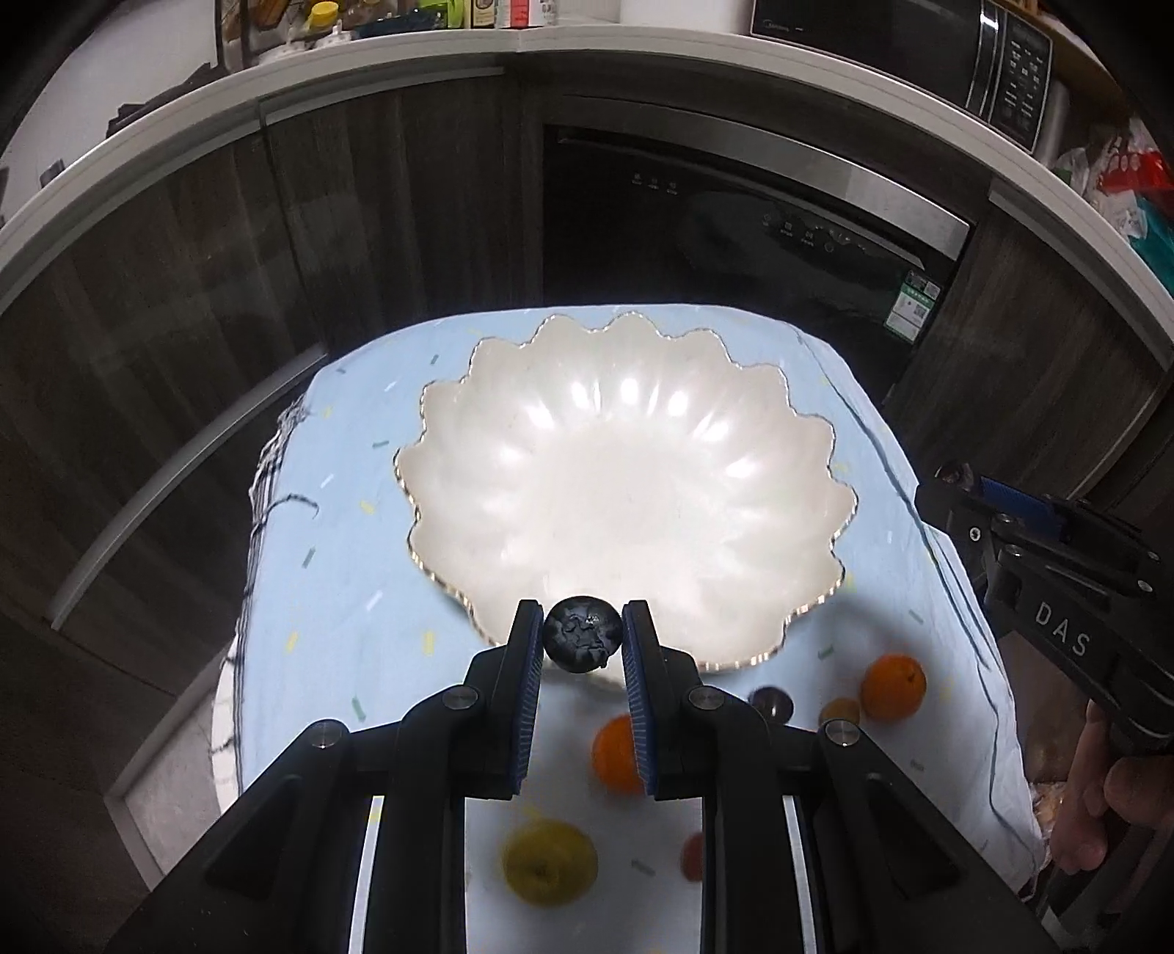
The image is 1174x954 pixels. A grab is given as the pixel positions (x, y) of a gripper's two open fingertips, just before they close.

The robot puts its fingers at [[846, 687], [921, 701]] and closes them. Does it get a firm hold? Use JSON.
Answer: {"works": true}

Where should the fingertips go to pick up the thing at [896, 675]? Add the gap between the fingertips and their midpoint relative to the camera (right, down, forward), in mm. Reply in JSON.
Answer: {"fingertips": [[873, 645], [897, 738]], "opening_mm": 68, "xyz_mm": [199, 123, 222]}

